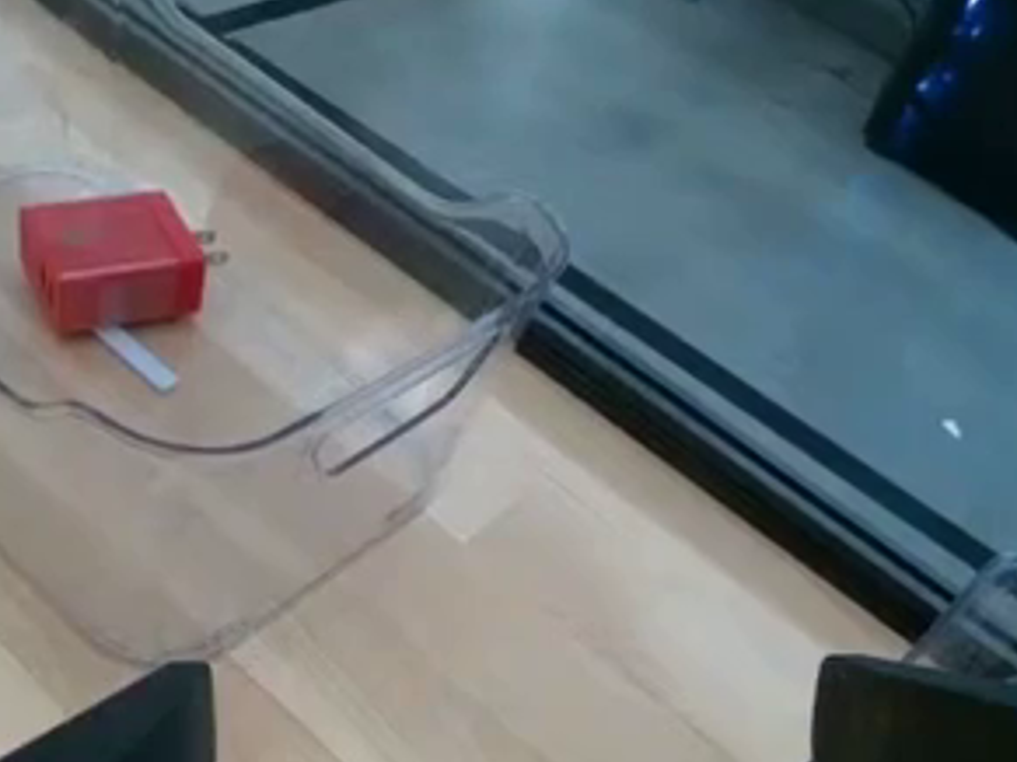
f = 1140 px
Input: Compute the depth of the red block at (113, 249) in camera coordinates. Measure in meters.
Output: 0.41 m
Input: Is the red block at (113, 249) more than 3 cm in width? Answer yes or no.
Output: Yes
